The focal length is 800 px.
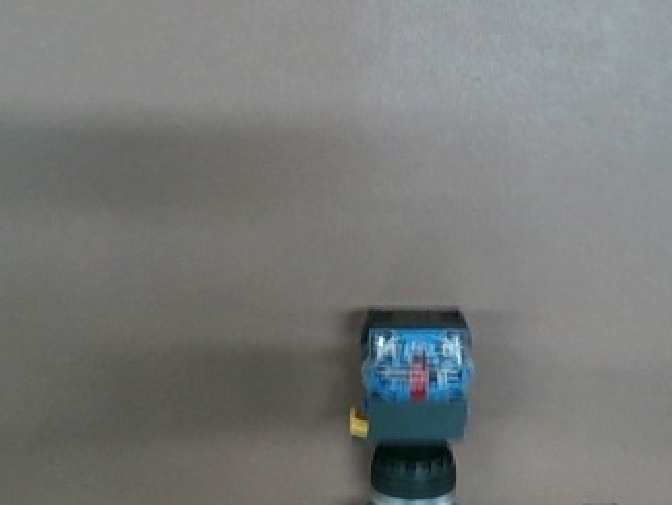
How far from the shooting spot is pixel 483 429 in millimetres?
281

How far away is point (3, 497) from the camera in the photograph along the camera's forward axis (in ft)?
0.972

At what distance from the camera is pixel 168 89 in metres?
0.264

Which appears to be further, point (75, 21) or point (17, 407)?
point (17, 407)

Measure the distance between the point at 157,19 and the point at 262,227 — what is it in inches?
2.96

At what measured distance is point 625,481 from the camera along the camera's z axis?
281mm

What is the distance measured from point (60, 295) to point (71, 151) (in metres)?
0.050

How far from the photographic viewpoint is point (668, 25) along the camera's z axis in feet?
0.817

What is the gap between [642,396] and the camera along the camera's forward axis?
0.275 metres

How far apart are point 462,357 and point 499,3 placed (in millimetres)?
114

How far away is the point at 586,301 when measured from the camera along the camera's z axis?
0.269 m

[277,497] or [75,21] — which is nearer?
[75,21]

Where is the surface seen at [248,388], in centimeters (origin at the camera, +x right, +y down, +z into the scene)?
(-3.0, 4.7, 28.3)

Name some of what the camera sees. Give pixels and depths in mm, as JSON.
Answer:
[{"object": "button", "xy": [415, 435], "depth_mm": 249}]

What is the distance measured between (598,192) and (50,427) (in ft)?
0.679

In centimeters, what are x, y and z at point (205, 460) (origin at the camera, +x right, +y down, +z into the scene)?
(-4.6, 7.4, 28.9)

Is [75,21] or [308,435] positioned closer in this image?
[75,21]

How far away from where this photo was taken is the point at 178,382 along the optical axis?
0.284m
